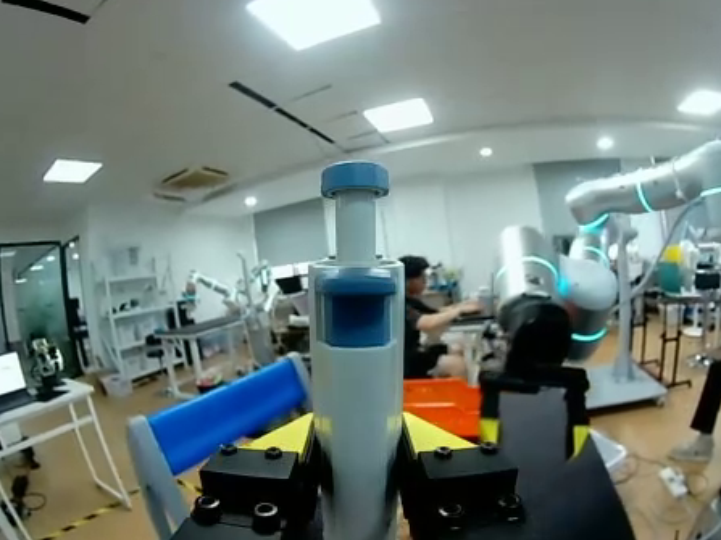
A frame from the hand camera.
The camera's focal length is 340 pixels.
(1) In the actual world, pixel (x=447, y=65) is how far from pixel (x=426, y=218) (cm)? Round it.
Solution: 324 centimeters.
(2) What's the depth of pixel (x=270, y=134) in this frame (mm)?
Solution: 3255 millimeters.
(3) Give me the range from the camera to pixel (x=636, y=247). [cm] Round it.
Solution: 397 centimeters.
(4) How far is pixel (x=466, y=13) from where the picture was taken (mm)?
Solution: 1646 millimeters.
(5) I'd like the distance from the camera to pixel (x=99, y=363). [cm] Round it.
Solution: 371 centimeters.
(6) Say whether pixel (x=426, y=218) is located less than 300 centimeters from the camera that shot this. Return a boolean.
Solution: False
